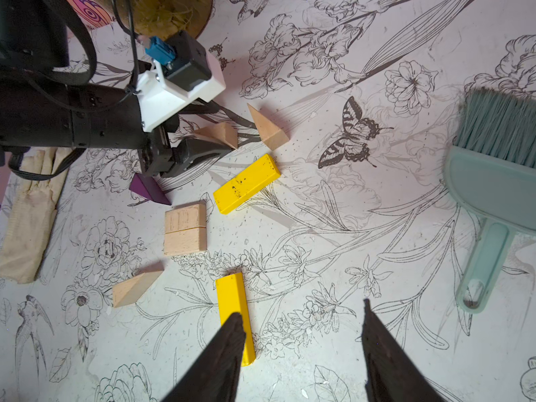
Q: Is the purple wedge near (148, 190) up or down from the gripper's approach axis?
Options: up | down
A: down
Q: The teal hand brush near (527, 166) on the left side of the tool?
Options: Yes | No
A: No
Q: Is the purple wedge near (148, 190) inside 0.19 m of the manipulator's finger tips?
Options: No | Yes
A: No
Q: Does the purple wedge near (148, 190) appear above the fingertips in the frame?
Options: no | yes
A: yes
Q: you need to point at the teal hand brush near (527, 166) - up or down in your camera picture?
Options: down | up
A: up
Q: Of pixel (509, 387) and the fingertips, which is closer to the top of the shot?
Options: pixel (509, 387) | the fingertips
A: the fingertips
